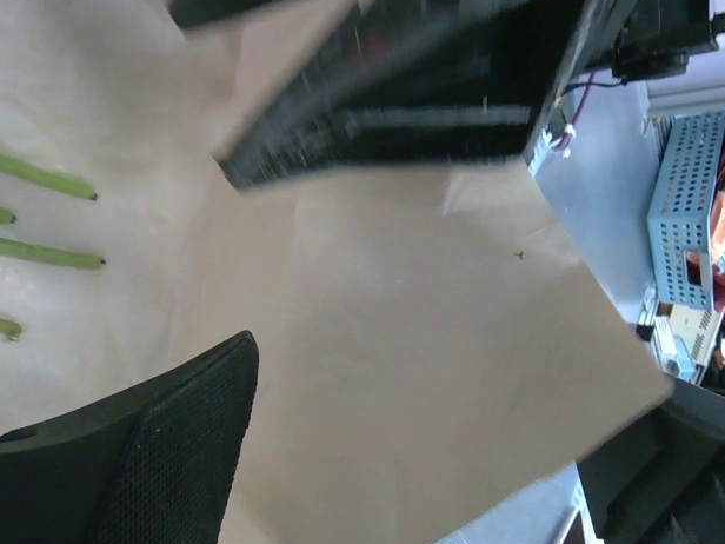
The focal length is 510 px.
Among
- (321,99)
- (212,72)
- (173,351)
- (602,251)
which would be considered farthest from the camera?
(602,251)

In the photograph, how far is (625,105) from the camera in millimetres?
644

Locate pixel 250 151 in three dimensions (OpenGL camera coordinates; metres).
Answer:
(-0.027, 0.029, -0.127)

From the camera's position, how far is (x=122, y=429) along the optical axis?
0.083m

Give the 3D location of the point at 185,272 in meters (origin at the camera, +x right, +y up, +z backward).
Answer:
(-0.076, 0.000, -0.227)

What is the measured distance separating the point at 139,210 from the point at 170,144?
0.029 metres

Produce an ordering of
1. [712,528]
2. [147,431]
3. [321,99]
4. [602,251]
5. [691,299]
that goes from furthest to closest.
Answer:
[691,299] > [602,251] > [321,99] > [147,431] > [712,528]

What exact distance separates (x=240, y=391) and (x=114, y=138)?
0.383 feet

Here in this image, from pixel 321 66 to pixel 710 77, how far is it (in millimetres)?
774

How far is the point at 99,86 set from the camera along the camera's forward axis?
18.2cm

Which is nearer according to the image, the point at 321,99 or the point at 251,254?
the point at 321,99

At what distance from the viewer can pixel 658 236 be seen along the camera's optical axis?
28.40 inches

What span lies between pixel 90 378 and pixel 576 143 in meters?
0.497

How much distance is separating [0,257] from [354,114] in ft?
0.458

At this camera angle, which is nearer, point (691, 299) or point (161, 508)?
point (161, 508)

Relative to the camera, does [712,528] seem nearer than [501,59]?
Yes

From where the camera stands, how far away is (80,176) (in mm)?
195

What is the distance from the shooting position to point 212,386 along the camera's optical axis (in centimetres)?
11.7

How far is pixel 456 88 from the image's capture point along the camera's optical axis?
11.1 cm

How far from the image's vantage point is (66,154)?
0.191m

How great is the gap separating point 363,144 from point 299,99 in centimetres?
2.0

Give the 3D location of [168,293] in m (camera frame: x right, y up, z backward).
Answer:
(-0.081, -0.009, -0.223)

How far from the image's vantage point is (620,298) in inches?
26.23
